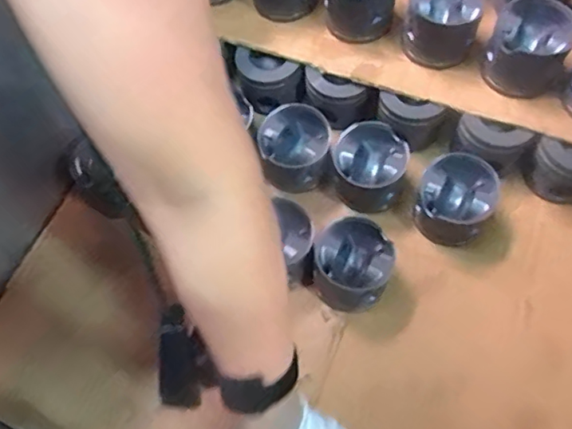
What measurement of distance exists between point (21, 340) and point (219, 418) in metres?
0.254

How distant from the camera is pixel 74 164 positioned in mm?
664

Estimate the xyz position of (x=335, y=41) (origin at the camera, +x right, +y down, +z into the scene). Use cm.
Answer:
(6.4, -22.5, 71.3)

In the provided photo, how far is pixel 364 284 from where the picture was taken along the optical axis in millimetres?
588

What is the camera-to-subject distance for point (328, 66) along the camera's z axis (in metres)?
0.695

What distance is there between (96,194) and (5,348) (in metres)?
0.207

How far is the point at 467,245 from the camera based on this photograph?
2.195ft

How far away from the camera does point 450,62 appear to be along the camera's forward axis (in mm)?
676

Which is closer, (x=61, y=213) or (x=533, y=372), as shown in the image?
(x=533, y=372)

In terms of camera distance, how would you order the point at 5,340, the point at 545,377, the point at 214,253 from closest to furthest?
the point at 214,253, the point at 545,377, the point at 5,340

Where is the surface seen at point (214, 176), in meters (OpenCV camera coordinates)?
(-0.034, -0.018, 0.258)

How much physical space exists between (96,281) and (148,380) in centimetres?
14.0

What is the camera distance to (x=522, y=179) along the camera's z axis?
683 mm

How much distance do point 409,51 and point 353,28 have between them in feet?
0.257

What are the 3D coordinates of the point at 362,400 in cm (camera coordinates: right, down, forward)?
(8.4, 20.4, 60.1)

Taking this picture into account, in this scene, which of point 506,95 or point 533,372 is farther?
point 506,95

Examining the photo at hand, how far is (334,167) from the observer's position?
0.682 m

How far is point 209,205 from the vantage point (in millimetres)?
269

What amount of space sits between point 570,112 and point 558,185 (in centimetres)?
8.5

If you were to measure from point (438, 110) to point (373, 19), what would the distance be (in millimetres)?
144

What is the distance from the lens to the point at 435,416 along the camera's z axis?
582 mm

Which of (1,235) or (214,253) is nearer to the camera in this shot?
(214,253)

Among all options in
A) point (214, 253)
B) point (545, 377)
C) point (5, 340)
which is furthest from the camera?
point (5, 340)
